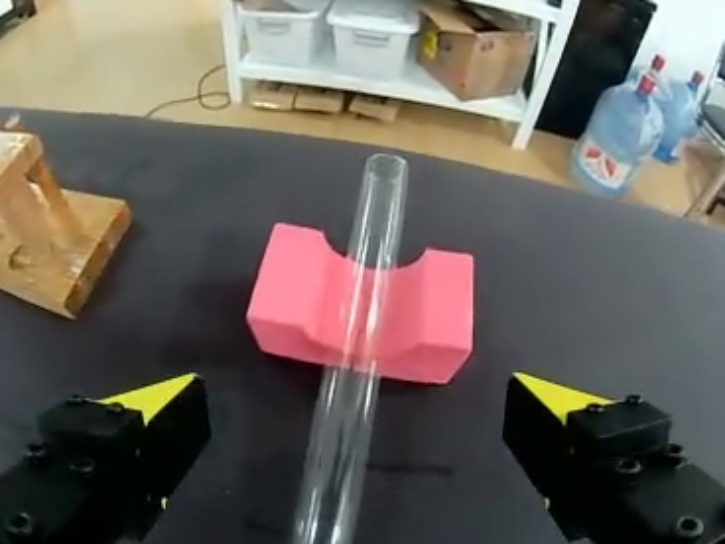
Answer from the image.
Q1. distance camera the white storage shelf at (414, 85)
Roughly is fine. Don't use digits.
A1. Fifty-six inches

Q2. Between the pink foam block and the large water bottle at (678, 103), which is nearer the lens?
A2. The pink foam block

